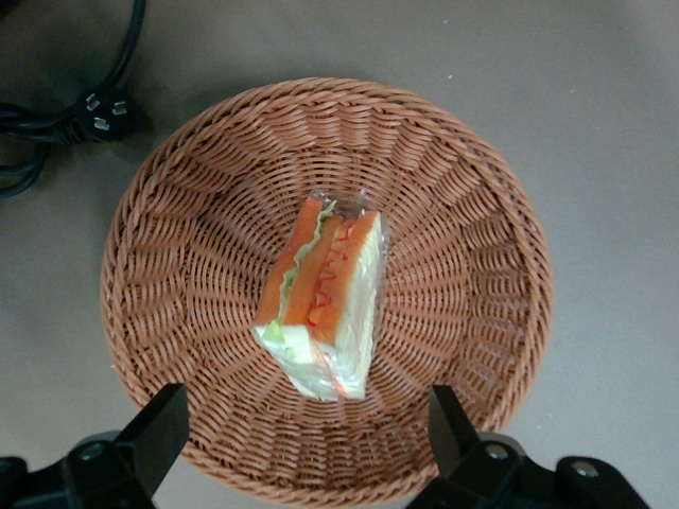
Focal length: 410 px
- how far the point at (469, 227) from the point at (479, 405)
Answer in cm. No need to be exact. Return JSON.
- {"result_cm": 13}
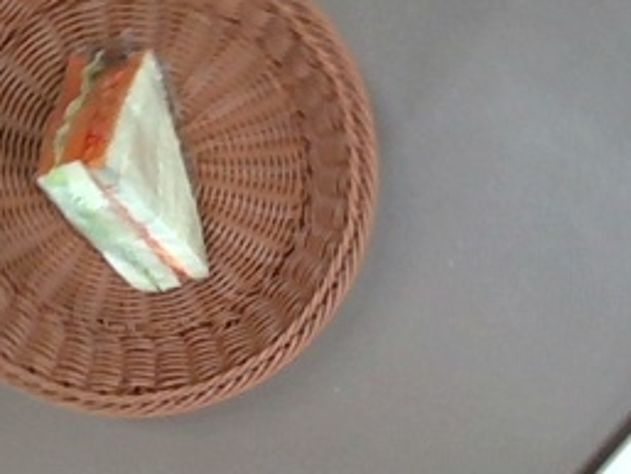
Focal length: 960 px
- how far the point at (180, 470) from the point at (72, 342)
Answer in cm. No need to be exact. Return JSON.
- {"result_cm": 12}
